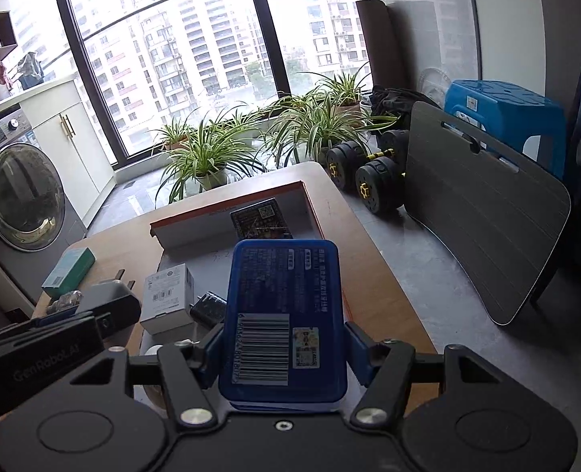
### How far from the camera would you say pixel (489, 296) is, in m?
0.604

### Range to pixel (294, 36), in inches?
61.9

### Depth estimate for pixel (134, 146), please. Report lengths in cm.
184.4

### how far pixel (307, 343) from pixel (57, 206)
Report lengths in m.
1.457

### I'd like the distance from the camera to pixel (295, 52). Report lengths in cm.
163.7

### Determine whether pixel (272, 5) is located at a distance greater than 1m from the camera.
yes

